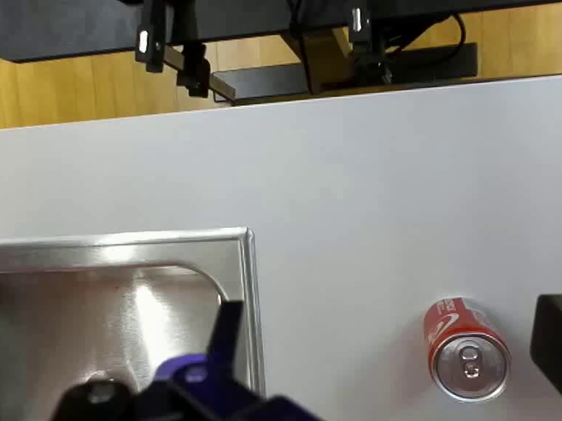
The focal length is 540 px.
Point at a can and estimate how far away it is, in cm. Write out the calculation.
Pixel: (468, 352)
Edges: (428, 354), (505, 344)
Size in pixels = √((505 − 428)² + (354 − 344)²) = 78 px
Actual size ≈ 5.5 cm
Distance = focal length × actual size ÷ size in pixels = 540 × 5.5 ÷ 78 = 38.1 cm
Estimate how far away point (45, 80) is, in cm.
136.3
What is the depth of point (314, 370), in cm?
51.2
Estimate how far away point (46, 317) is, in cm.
57.5
